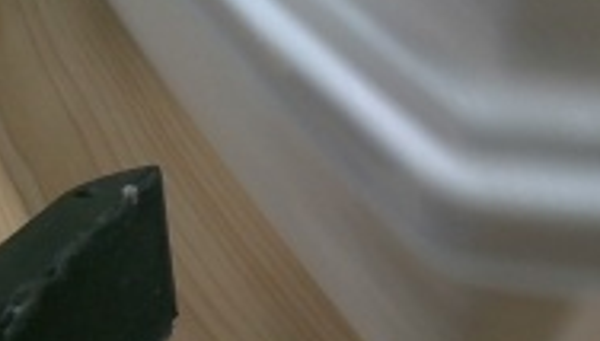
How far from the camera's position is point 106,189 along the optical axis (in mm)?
88

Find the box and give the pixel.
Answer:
[502, 14]

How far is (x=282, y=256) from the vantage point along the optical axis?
196 mm

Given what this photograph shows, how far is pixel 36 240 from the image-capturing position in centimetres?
7.8

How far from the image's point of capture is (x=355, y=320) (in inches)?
6.85

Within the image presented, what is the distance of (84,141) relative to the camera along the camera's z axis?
231 millimetres

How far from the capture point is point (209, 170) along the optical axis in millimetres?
217

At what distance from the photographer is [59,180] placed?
22.4 centimetres

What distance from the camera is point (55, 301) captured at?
0.072 metres
